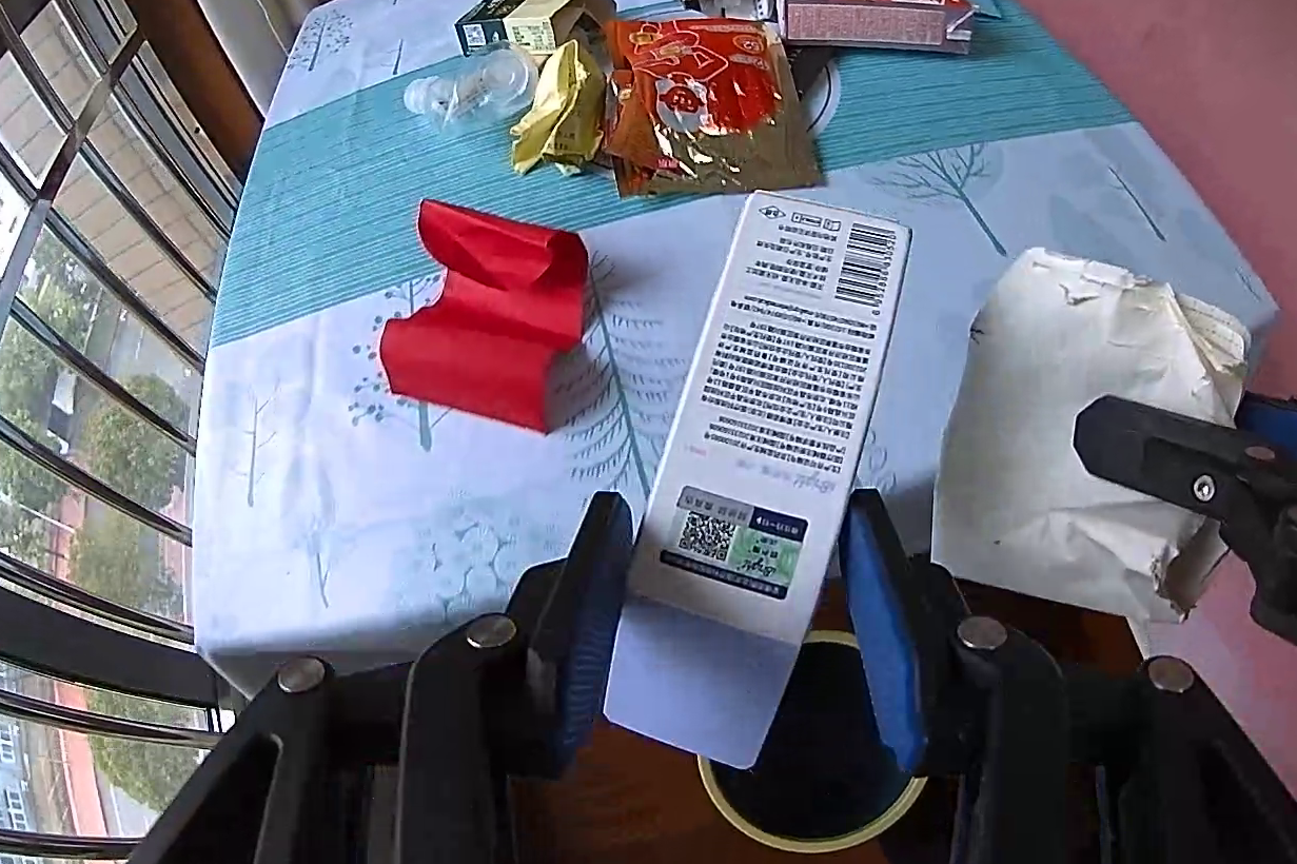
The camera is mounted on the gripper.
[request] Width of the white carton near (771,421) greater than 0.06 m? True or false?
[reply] False.
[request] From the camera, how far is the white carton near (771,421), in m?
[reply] 0.119
